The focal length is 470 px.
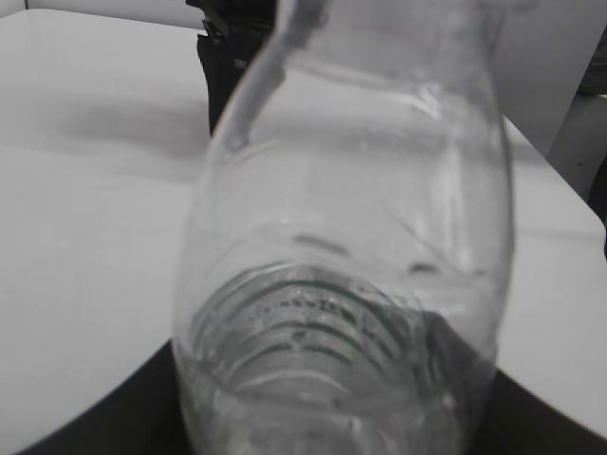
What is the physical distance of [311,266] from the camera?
244 mm

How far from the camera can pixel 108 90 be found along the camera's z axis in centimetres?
40.6

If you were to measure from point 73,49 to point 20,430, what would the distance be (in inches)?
17.07

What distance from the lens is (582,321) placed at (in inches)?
9.26

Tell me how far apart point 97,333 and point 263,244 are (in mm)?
93

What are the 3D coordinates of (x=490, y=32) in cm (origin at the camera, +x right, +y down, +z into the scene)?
(24.2, -23.1, 60.7)

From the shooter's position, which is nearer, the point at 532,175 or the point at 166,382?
the point at 166,382

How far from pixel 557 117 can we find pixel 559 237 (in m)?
0.441

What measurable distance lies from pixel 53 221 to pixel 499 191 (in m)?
0.300

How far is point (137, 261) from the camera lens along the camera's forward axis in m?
0.232

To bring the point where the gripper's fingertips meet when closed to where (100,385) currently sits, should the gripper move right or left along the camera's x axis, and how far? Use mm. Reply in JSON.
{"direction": "left", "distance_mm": 78}

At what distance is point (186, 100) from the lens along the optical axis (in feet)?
1.345

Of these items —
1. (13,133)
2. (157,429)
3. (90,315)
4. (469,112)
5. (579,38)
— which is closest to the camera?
(157,429)

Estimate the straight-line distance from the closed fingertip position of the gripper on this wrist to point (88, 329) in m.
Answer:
0.118

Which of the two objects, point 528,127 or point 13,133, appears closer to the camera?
point 13,133

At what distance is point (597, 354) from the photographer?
218mm

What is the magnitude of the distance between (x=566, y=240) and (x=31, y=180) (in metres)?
0.328

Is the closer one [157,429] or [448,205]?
[157,429]

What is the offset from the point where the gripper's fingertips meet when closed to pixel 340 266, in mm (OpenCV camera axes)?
(17, -6, 130)

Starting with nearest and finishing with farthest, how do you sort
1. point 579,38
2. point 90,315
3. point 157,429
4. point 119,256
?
point 157,429 → point 90,315 → point 119,256 → point 579,38

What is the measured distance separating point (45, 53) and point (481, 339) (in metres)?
0.469

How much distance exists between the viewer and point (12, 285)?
207 millimetres

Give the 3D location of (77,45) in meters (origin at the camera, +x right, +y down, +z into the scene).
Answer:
(-0.239, -0.177, 0.499)

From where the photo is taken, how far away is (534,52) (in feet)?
2.023

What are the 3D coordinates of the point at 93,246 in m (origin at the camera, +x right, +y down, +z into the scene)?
(-0.106, 0.018, 0.236)

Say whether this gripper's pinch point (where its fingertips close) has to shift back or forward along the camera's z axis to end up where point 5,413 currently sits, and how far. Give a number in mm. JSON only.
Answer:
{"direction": "forward", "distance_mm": 39}

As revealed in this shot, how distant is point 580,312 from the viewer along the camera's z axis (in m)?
0.241
